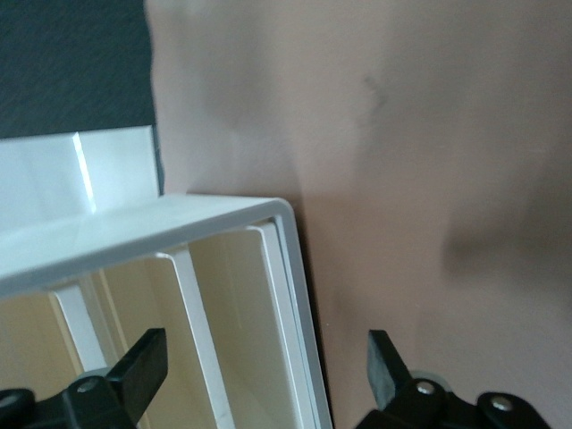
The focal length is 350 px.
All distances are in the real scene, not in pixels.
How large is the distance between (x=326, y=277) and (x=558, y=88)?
180 millimetres

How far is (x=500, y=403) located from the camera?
94 millimetres

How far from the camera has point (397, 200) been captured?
0.183 metres

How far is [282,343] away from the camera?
28.5 cm

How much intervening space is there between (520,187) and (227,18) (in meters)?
0.275

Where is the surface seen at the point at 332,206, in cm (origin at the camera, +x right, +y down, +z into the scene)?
(2.9, -0.8, 23.3)

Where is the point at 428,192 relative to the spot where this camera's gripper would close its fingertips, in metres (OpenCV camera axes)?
(0.077, -0.075, 0.001)

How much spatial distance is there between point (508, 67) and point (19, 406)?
0.191 meters

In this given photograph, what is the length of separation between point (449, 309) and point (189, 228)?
159 millimetres

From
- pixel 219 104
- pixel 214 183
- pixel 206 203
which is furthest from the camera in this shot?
pixel 214 183

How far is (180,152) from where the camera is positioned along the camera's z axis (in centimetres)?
53.3

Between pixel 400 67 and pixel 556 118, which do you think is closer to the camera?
pixel 556 118

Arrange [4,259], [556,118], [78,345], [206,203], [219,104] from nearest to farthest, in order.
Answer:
[556,118] → [78,345] → [4,259] → [206,203] → [219,104]

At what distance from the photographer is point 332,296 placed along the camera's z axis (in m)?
0.259

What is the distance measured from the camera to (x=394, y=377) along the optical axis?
0.375 ft

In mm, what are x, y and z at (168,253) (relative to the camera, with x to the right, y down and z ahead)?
(-78, 23, 223)

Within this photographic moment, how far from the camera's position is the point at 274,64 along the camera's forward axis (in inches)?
9.97

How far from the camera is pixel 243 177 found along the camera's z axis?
0.348 m

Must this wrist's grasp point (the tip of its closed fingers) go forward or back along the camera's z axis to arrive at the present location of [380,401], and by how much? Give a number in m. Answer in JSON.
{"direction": "back", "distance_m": 0.034}

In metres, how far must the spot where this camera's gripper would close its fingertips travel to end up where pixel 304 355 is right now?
0.134

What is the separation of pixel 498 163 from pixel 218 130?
11.73 inches

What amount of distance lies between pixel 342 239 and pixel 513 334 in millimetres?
111

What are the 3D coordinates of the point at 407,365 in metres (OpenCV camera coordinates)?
(0.071, 0.087, 0.204)

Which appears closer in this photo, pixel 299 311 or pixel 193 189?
pixel 299 311

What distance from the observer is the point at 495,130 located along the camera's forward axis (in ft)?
0.435

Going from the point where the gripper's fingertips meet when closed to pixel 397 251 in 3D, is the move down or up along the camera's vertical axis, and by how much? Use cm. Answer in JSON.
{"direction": "up", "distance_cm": 4.4}

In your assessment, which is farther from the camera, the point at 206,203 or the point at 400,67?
the point at 206,203
